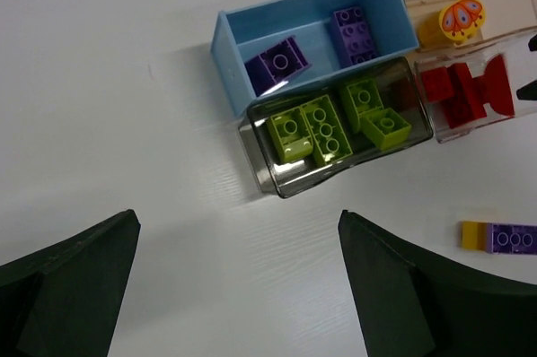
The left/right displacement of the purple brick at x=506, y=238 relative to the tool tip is 27 centimeters to the right.
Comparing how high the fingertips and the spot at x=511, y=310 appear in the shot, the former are higher.
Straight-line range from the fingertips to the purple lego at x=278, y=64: 21 centimeters.
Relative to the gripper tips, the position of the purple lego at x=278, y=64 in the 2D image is higher.
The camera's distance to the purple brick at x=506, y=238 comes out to 36 centimeters.
